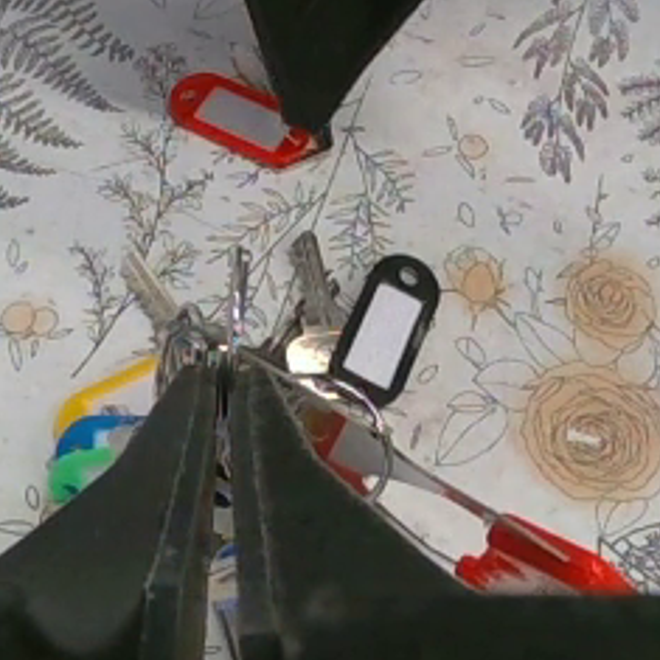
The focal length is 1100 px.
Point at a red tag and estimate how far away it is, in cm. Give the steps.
Location: (223, 110)
Edge pixels: (178, 86), (311, 153)
Apparent size = sqrt((311 - 178)**2 + (153 - 86)**2) = 149 px
True size ~ 4.9 cm
Depth = focal length * true size / apparent size = 1100 * 4.9 / 149 = 36.2 cm
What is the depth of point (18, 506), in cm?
28.8
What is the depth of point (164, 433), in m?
0.116
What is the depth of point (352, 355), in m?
0.303
